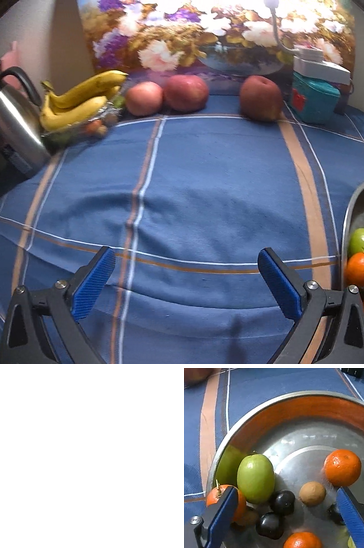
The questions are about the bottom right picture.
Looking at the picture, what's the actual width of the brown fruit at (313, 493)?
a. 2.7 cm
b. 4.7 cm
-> a
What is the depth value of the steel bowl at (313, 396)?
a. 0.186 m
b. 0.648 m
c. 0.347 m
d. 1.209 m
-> a
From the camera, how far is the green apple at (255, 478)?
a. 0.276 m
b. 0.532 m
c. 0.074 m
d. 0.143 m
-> d
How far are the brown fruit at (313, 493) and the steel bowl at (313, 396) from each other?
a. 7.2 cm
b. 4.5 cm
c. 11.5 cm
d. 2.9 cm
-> c
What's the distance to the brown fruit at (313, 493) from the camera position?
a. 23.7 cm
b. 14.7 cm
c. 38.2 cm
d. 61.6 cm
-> b
